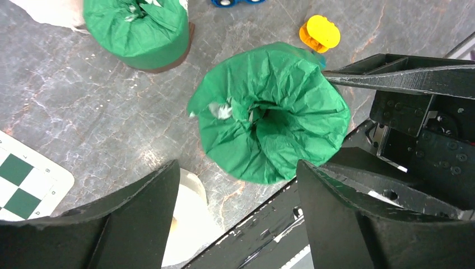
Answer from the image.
In OpenGL-style texture coordinates with v = 0 at the bottom of the image, which has the greater v, the green-wrapped roll at 140,29 or the bare white roll at 195,231? the green-wrapped roll
A horizontal line sweeps up the photo from the bottom edge. Which of the green-wrapped roll at 140,29 or the bare white roll at 195,231 does it touch first? the bare white roll
